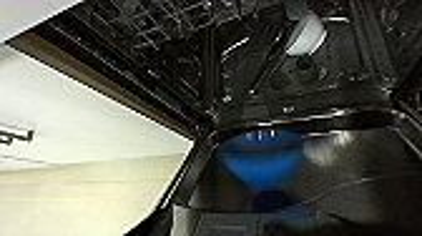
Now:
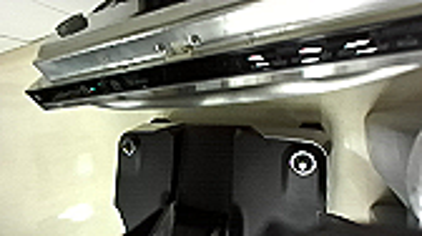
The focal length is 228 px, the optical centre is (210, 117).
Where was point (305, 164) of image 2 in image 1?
out of view
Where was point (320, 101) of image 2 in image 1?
out of view
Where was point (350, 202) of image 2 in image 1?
out of view
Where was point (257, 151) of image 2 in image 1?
out of view
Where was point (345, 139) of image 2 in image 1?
out of view
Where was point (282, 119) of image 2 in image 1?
out of view
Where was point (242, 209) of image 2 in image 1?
out of view
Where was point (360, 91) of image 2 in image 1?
out of view
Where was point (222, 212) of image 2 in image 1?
out of view
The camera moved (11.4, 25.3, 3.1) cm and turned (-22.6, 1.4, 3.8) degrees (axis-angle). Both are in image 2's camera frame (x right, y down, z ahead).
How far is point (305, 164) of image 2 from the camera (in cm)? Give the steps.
Same point in image 1: out of view, so can't triangulate
Depth by eye ≈ 54.6 cm
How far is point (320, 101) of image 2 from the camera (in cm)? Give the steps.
Same point in image 1: out of view, so can't triangulate
Depth by eye ≈ 78.4 cm
